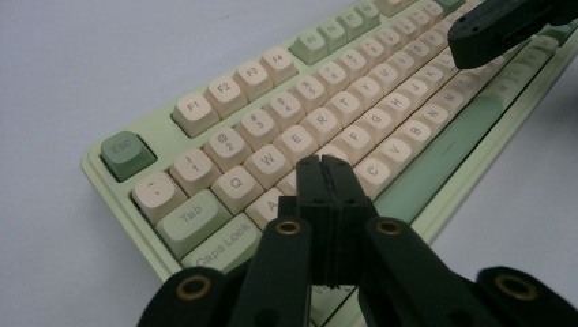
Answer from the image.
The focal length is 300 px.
As for the point at (210, 115) and the point at (233, 202), the farther away is the point at (210, 115).
As for the point at (18, 263) and the point at (195, 15), the farther away is the point at (195, 15).
As for the point at (198, 285) and the point at (127, 259), the farther away is the point at (127, 259).
A string stretched from the point at (233, 202) to the point at (127, 259) would measure 63 mm.
Measured from the camera, the point at (254, 184) is 133 mm away.
